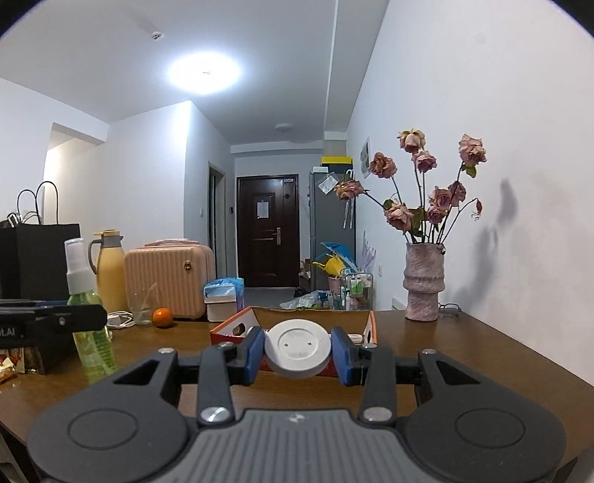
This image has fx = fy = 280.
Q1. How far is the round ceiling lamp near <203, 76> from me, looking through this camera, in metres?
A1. 2.261 m

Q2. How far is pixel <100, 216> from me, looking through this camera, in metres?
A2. 2.901 m

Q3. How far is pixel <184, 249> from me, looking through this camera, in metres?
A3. 0.796 m

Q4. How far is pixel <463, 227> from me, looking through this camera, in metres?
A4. 0.861 m

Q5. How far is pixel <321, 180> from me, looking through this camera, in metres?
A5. 3.279 m

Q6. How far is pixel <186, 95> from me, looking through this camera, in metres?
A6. 2.617 m

